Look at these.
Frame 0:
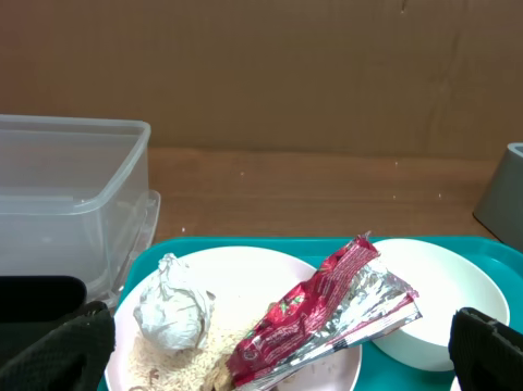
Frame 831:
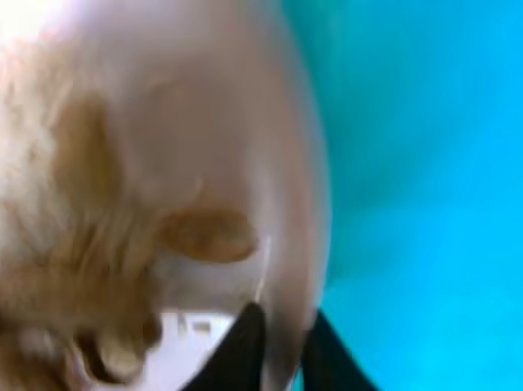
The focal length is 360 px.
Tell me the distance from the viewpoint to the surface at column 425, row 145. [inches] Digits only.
3.5
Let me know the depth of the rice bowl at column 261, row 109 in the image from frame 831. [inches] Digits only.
3.3
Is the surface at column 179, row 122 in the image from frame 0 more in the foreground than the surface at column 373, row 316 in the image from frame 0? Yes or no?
No.
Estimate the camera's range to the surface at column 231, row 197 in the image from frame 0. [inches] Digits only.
18.7
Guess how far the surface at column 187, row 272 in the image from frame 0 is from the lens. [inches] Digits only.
10.2
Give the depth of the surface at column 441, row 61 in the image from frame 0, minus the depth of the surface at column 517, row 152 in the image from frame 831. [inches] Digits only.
18.2
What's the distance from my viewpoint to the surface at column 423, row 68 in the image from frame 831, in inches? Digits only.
3.2
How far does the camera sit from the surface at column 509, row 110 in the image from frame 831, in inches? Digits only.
3.4
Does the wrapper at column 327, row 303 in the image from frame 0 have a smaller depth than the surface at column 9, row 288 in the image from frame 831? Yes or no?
No.
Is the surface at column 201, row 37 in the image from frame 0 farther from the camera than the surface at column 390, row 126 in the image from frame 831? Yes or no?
Yes.
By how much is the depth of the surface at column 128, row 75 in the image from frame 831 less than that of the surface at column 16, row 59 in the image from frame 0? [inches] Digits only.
18.0
